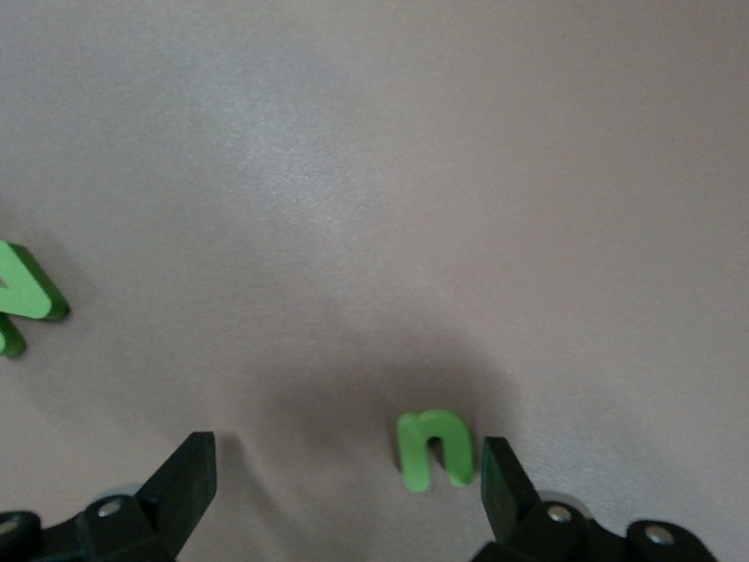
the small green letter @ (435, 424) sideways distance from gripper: Right by 1.2 in.
